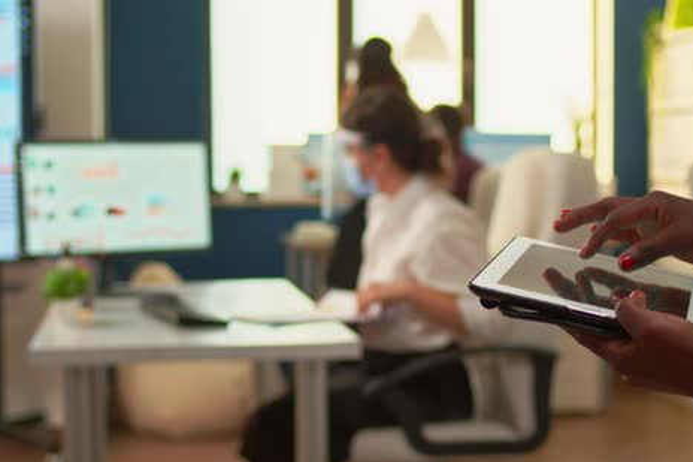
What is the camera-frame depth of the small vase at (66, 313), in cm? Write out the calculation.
Edges: (47, 309), (79, 309)
Actual size across the line of sight ≈ 6.7 cm
Size in the image = 79 - 47 = 32 px
Focal length ≈ 1190 px
Depth = focal length × actual size / size in the image = 1190 × 6.7 / 32 = 249.2 cm
